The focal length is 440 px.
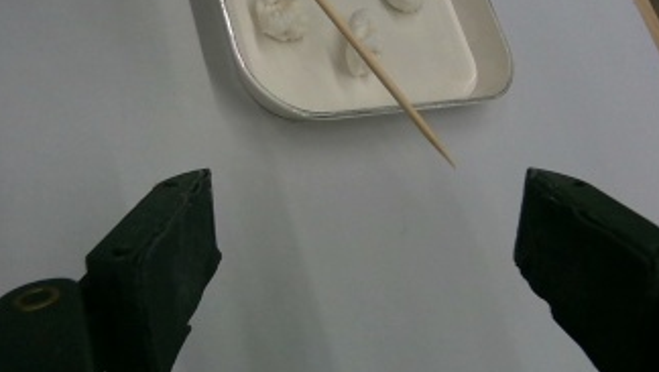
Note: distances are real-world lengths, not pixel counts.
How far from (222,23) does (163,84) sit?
30 millimetres

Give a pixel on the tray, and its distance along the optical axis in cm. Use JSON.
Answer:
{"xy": [487, 39], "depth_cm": 23.1}

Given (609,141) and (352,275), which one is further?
(609,141)

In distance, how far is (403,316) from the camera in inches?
6.86

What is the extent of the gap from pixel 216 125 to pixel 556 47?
0.778 feet

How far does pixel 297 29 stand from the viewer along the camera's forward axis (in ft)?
0.579

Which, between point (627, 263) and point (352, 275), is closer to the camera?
point (627, 263)

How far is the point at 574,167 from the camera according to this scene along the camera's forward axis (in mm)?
257

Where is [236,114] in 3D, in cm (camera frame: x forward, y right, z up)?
(16.4, -3.5, 2.7)

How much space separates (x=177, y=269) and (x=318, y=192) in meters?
0.099

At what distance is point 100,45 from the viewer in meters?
0.147

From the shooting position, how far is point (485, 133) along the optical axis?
228 mm

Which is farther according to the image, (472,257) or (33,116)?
(472,257)

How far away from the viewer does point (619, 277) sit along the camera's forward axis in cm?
7.0

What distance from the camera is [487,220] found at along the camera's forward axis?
21.1cm

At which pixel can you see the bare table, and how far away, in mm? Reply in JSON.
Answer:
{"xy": [49, 76], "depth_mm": 137}

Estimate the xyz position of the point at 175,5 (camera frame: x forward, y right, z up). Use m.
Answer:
(0.165, -0.059, 0.069)

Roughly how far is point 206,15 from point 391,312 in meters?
0.136

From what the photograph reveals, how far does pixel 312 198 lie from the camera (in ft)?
0.556
